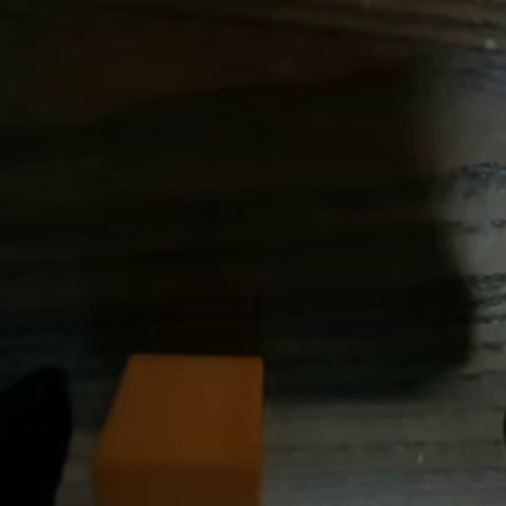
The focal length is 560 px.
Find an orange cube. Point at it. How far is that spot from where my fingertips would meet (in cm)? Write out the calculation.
Where the fingertips would meet: at (281, 404), depth ≈ 9.6 cm
Orange cube: at (181, 429), depth ≈ 9.0 cm
Forward = object depth − fingertip depth = 9.0 − 9.6 = -0.6 cm
Right of the fingertips ≈ -1.6 cm
Down from the fingertips ≈ 0.2 cm
Straight-line distance = √(forward² + right² + down²) = √((-0.6)² + (-1.6)² + 0.2²) = 1.7 cm
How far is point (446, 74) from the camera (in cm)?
9.1
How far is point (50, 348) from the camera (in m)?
0.11
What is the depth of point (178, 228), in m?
0.10
